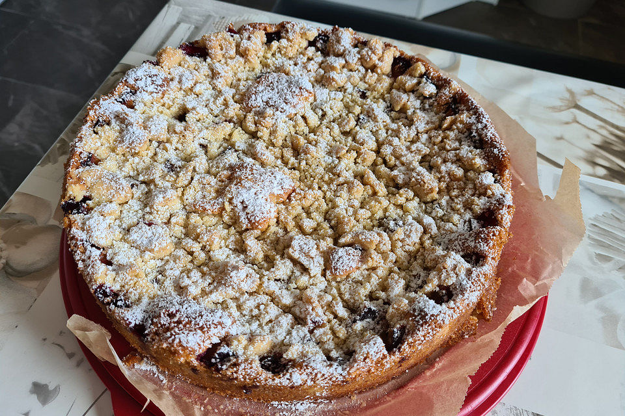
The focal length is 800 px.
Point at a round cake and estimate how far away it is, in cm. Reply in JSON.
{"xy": [289, 210], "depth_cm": 46.8}
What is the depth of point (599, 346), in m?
0.49
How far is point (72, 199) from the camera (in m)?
0.46
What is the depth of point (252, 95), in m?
0.52
